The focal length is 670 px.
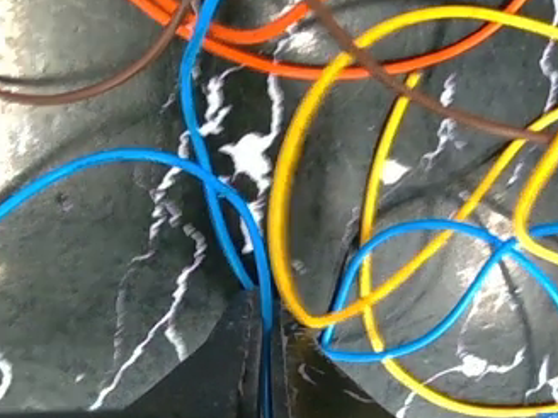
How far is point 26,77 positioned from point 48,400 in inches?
2.97

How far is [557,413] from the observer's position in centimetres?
17.5

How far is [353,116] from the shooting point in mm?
139

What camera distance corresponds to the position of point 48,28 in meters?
0.126

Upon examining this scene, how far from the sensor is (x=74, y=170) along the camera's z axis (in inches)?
5.32

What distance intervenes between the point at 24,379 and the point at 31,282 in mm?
25

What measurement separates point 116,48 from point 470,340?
10.7 centimetres

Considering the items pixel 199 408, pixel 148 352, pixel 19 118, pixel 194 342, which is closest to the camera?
pixel 199 408

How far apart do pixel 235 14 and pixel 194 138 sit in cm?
2.6

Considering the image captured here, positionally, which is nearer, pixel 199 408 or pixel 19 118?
pixel 199 408

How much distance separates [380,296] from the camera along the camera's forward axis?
0.499 ft

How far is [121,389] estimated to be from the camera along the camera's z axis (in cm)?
15.6

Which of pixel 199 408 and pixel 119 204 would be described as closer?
pixel 199 408

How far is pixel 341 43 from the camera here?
123 millimetres

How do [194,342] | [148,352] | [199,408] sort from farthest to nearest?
[148,352] > [194,342] > [199,408]

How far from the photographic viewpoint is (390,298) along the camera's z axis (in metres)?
0.156

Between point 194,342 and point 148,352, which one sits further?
point 148,352

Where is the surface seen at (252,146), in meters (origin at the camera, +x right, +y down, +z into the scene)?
(-0.005, -0.013, 0.139)

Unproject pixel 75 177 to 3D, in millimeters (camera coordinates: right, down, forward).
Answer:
(-42, -6, 136)

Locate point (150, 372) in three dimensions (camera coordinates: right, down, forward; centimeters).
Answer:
(-3.0, 3.9, 15.5)

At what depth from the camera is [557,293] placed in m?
0.159

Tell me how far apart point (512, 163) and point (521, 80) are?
0.018 metres
